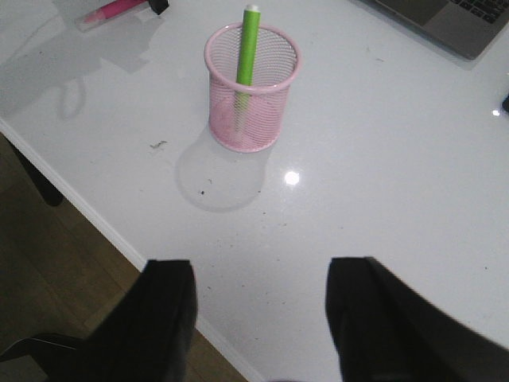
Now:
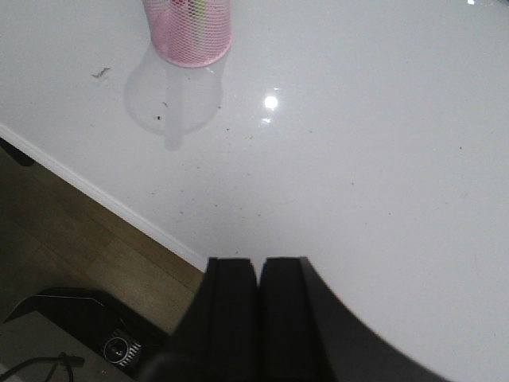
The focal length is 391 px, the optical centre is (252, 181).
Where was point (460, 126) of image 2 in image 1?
[488, 246]
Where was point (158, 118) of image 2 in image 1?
[202, 193]
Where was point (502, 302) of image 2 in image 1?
out of view
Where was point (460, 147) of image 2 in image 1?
[487, 268]
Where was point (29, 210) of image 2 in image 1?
[45, 249]
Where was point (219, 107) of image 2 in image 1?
[260, 191]
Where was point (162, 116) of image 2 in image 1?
[206, 192]
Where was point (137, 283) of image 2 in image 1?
hidden
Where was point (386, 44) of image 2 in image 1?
[421, 157]
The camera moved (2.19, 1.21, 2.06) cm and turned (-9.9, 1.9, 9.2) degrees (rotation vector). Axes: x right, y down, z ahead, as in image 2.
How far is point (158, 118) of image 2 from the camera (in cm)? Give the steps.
Match in image 1: (202, 193)
Lens distortion: small
Corrected for the turn = (202, 193) rotated by (9.9, -1.9, -9.2) degrees = (185, 134)
Disparity in x = 185 − 158 = 27 px
Pixels from centre = 185 − 252 = -67 px
Depth = (focal length × move right − pixels from centre × move ahead) / disparity = (391 × 2.19 − (-67) × 2.06) / 27 = (856.29 − (-138.02)) / 27 = 994.31 / 27 = 36.8 cm
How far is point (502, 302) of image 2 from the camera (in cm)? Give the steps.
Match in image 1: out of view, so can't triangulate
Depth by eye ≈ 32.3 cm
